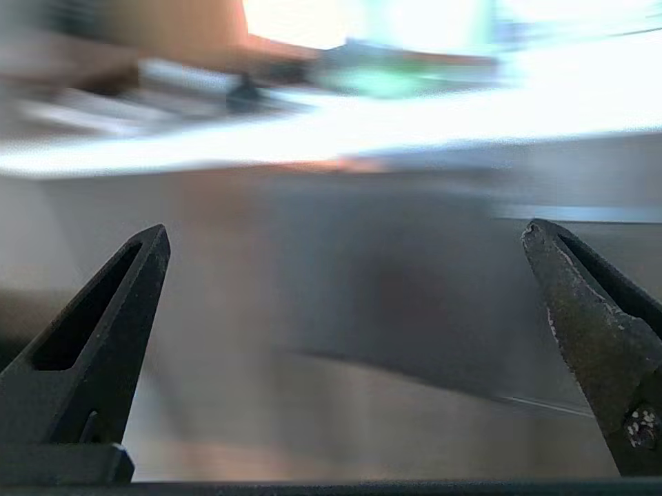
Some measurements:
Need to know the nearer one: the spot at (x=221, y=138) or the spot at (x=478, y=125). Tell me briefly.
=> The spot at (x=478, y=125), by the look of it.
How much distance separates the camera from the spot at (x=328, y=310), in cm? Answer in a sentence.
=> The spot at (x=328, y=310) sits about 60.1 cm away.
Compare the spot at (x=314, y=187) with the spot at (x=629, y=97): which one is closer to the camera? Answer in a sentence.
=> That's the spot at (x=629, y=97).
Please report the distance between the lens and the spot at (x=482, y=276). I need it in cm. Tell me briefly.
=> 44.1 cm, roughly.
Length of the straight line joining the spot at (x=482, y=276) and the spot at (x=314, y=187), in cm? Tell me briefly.
=> Around 21.7 cm, point to point.
